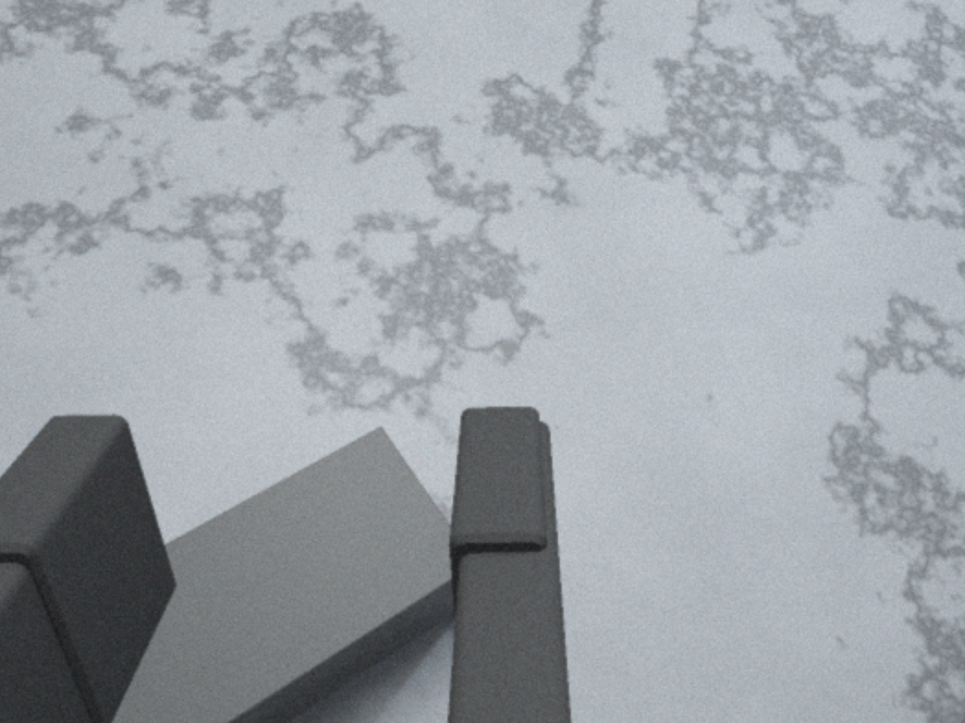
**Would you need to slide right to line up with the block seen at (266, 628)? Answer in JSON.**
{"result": false}

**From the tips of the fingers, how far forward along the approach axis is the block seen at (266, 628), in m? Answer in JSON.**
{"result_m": 0.071}

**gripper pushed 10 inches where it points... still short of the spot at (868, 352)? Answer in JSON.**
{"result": false}

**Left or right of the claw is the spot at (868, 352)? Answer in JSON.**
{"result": "right"}

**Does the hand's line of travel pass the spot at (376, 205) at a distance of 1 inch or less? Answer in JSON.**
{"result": false}

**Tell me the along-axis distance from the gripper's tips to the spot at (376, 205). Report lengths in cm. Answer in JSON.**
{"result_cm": 22.3}

